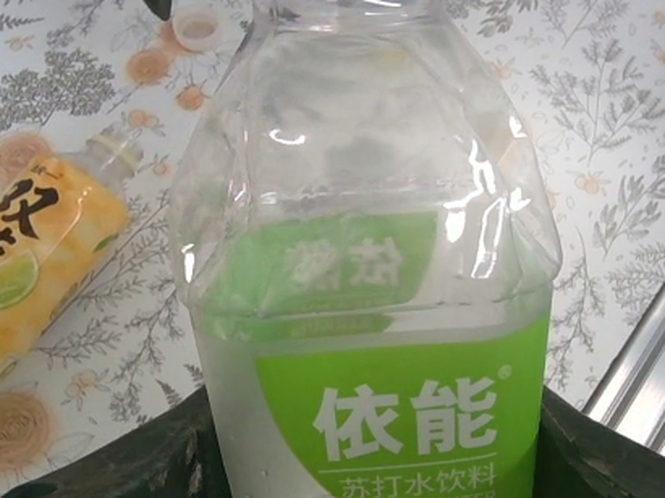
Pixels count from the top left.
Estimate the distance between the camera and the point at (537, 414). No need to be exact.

The depth is 10 cm.

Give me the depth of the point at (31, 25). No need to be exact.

Depth: 47 cm.

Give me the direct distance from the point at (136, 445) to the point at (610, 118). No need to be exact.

Looks like 45 cm.

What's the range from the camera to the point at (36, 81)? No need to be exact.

About 45 cm.

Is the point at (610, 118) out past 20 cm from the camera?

Yes

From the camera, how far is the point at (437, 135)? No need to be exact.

I'd say 9 cm.

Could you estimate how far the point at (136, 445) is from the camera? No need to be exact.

Maybe 9 cm.

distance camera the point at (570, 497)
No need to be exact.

Looks like 8 cm.

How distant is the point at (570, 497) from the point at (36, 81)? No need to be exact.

About 46 cm, straight-line.

